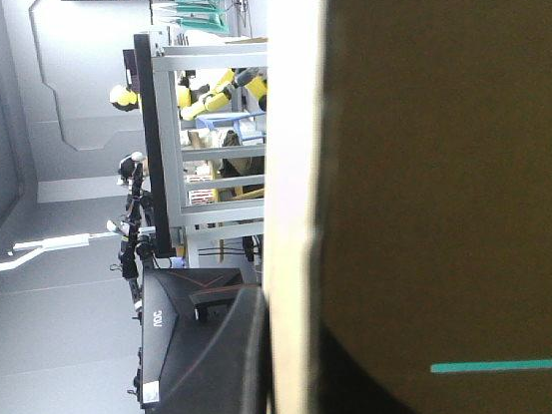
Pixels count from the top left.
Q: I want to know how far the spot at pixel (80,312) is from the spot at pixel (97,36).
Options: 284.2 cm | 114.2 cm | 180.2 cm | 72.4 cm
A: 284.2 cm
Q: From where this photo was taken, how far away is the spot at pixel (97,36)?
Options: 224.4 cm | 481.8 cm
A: 481.8 cm
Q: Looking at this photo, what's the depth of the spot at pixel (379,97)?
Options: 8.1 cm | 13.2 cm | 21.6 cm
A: 8.1 cm
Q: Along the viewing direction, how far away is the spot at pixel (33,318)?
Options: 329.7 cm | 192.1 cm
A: 329.7 cm
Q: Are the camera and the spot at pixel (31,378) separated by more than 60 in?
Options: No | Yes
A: Yes
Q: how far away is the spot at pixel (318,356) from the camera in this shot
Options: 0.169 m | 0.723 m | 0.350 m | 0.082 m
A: 0.082 m
